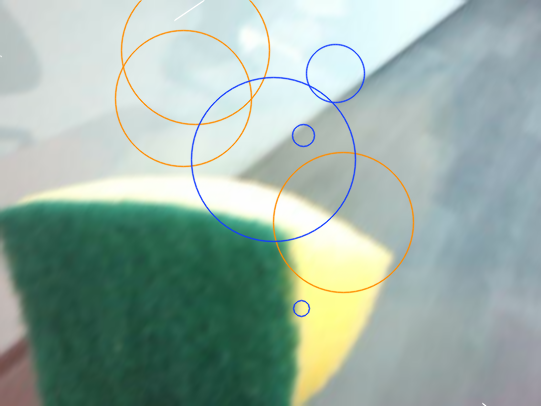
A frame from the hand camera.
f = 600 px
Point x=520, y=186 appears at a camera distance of 7.7 ft.
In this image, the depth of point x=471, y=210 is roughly 7.0 ft.
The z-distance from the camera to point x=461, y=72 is 10.3 ft.
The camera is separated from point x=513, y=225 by 6.9 ft.
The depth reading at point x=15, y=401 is 3.8 ft.
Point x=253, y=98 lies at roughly 5.2 ft from the camera.
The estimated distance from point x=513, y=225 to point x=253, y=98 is 3.6 ft.
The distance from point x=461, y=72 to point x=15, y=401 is 8.9 ft.
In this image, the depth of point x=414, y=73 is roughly 9.7 ft.
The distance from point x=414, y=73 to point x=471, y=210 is 3.5 ft.
